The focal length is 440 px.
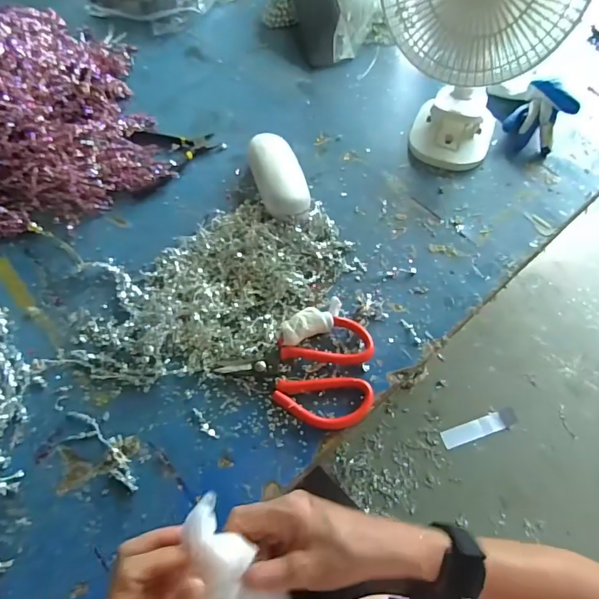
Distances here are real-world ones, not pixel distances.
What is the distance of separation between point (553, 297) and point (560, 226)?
2.868ft

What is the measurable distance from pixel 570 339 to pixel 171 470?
4.145ft

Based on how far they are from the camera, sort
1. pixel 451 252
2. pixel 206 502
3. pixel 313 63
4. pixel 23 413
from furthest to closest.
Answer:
pixel 313 63
pixel 451 252
pixel 23 413
pixel 206 502

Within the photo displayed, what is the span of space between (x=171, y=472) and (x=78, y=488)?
93 millimetres

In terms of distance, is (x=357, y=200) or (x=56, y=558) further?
(x=357, y=200)

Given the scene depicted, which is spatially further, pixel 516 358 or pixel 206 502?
pixel 516 358

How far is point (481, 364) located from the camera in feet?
4.073

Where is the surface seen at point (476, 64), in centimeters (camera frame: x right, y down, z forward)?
(20.2, -26.5, 50.9)

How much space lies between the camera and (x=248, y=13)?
33.94 inches

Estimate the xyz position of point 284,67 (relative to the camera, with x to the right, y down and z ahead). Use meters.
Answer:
(-0.023, -0.392, 0.783)

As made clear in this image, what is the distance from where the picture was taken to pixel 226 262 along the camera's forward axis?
565mm

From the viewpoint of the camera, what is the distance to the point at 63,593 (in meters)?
0.407

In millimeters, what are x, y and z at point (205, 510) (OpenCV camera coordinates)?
(-65, 148, 305)

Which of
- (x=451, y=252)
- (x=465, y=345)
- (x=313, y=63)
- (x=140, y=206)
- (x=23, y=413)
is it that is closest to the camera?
(x=23, y=413)

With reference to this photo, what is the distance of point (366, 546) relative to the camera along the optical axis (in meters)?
0.306

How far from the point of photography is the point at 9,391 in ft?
1.655

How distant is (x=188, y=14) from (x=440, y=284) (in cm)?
69.5

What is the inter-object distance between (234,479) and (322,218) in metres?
0.338

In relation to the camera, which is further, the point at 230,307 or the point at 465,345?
the point at 465,345

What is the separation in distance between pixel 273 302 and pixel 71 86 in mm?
480

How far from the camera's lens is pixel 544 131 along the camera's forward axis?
647 millimetres

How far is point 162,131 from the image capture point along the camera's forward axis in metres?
0.703

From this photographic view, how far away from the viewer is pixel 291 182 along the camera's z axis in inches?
23.45
